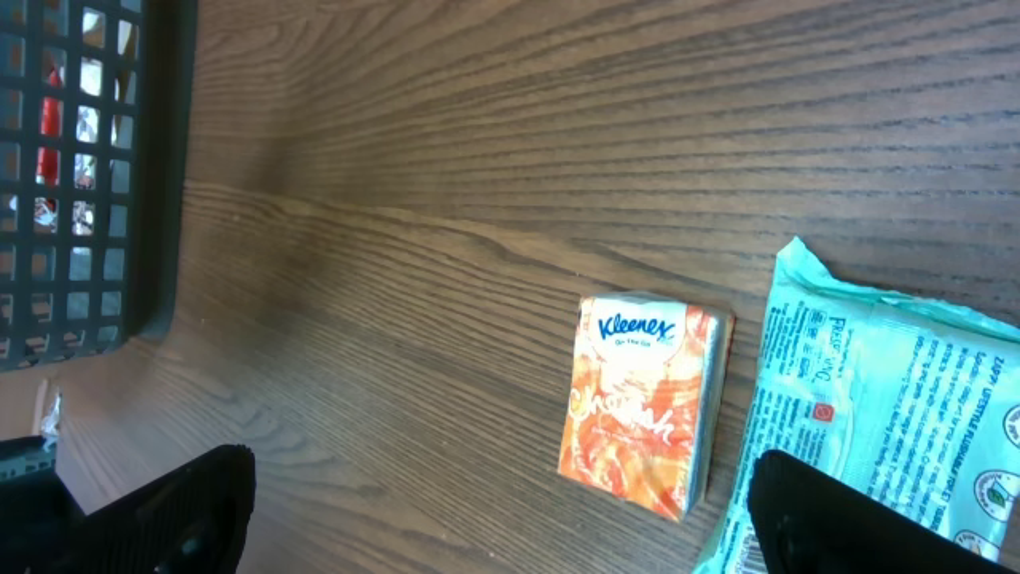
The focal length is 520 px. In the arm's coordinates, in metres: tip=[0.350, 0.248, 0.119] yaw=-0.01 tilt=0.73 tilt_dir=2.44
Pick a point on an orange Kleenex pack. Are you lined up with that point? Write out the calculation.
Orange Kleenex pack: pixel (654, 340)
Spot straight below the gripper: (672, 389)
Gap right in the picture: about -0.006 m
Gap up in the picture: about 0.017 m
Picture right, in the arm's axes = (cos(yaw), sin(yaw)) = (cos(-0.01), sin(-0.01)) = (1.000, -0.010)
Picture up, in the arm's axes = (-sin(yaw), cos(yaw)) = (0.010, 1.000)
Move = gap right * picture right + gap up * picture up = -0.006 * (1.000, -0.010) + 0.017 * (0.010, 1.000) = (-0.006, 0.017) m
Target = tip + move = (0.350, 0.248) + (-0.006, 0.017) = (0.344, 0.265) m
Length of the move = sqrt((-0.006)^2 + 0.017^2) = 0.018 m
Lined up (within 0.02 m)? 0.018 < 0.02, so yes
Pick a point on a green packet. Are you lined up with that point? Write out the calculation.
Green packet: pixel (886, 401)
Spot straight below the gripper: (672, 389)
Gap right in the picture: about 0.059 m
Gap up in the picture: about 0.004 m
Picture right, in the arm's axes = (cos(yaw), sin(yaw)) = (cos(-0.01), sin(-0.01)) = (1.000, -0.010)
Picture up, in the arm's axes = (-sin(yaw), cos(yaw)) = (0.010, 1.000)
Move = gap right * picture right + gap up * picture up = 0.059 * (1.000, -0.010) + 0.004 * (0.010, 1.000) = (0.059, 0.003) m
Target = tip + move = (0.350, 0.248) + (0.059, 0.003) = (0.409, 0.251) m
Length of the move = sqrt(0.059^2 + 0.003^2) = 0.059 m
Lined up (within 0.02 m)? 0.059 >= 0.02, so no
